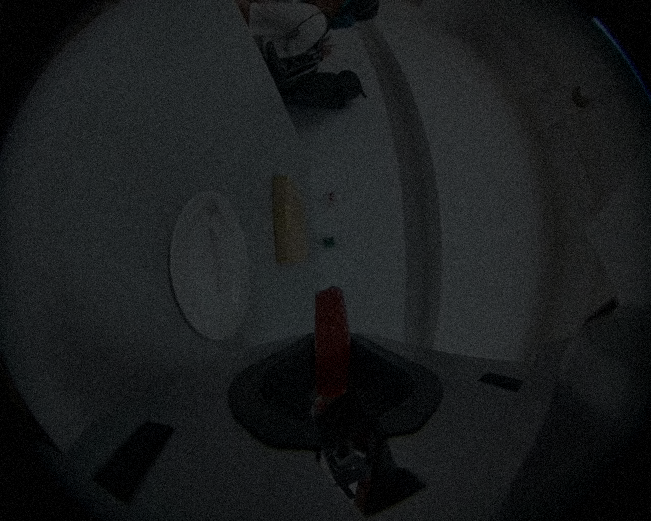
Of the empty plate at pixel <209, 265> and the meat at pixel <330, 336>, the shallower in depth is the meat.
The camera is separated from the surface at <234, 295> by 18.5 centimeters.
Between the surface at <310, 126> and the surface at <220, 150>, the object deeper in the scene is the surface at <310, 126>.
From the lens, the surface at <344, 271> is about 93.7 centimeters away.
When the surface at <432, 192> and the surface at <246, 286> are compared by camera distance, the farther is the surface at <432, 192>.
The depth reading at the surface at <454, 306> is 77.5 centimeters.
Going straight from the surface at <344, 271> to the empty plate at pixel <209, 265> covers 82.2 centimeters.
